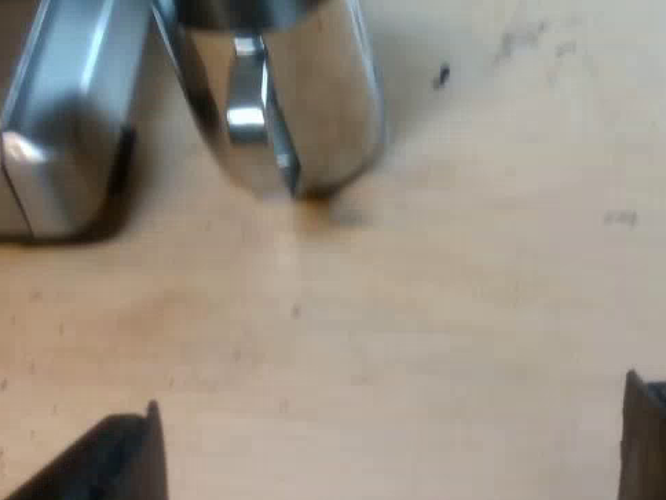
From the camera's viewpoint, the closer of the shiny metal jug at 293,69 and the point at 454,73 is the shiny metal jug at 293,69.
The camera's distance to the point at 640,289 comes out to 30.7 cm.
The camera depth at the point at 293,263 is 34.0 cm.
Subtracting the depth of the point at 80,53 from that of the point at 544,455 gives -6.8 cm.
